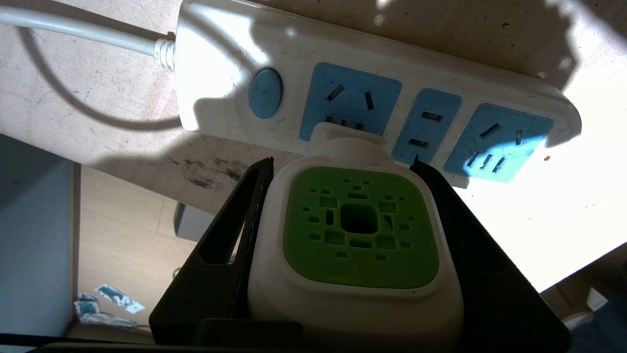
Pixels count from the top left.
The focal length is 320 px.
Operator: the round switch at x=264, y=93 how wide
Tell me briefly.
Robot: Maybe 14 millimeters.
Operator: depth of the power strip at x=294, y=54
Answer in a sentence.
Robot: Its depth is about 119 millimeters.
Operator: Need the round switch at x=264, y=93's length. Tell me briefly.
Robot: Roughly 21 millimeters at its longest.
